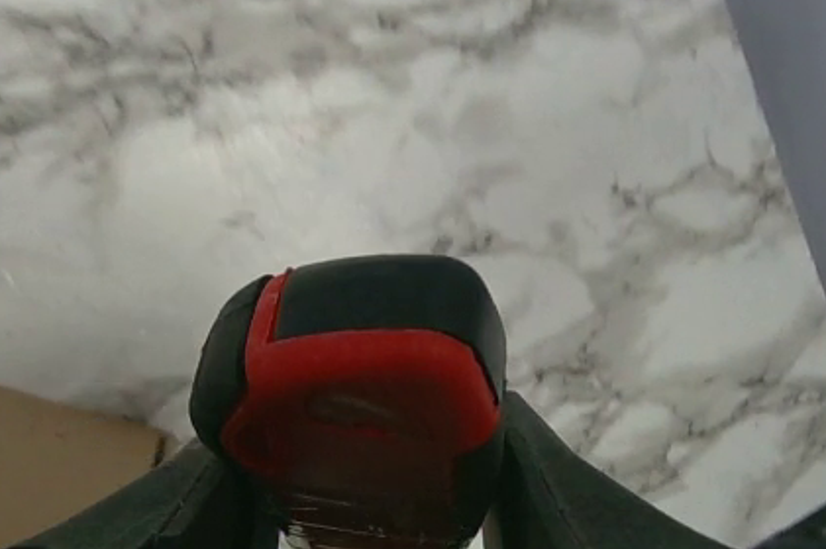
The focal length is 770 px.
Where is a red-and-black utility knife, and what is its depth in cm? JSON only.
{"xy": [350, 377], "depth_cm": 7.7}
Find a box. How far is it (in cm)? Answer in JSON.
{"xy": [10, 471], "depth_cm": 29.7}
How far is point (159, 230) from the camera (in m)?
0.30
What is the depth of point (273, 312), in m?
0.08
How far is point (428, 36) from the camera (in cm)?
32.6
